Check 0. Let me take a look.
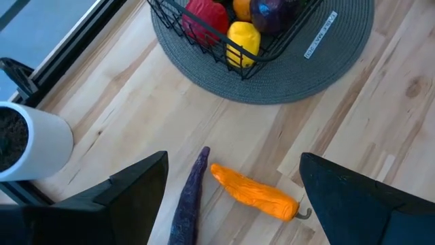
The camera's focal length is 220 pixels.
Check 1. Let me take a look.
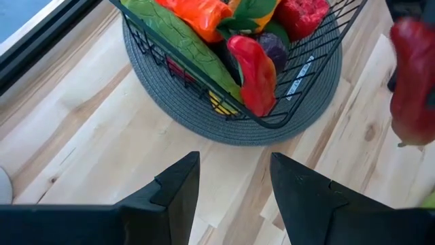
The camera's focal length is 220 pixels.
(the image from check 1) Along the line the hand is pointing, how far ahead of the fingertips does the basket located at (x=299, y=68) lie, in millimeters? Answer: roughly 282 mm
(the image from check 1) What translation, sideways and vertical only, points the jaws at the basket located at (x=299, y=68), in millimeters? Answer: right: 123 mm and up: 19 mm
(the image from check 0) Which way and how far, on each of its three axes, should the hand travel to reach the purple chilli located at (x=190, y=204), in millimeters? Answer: left: 47 mm, down: 139 mm and forward: 136 mm
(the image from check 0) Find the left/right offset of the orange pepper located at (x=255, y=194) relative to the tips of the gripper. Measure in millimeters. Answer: right: 36 mm
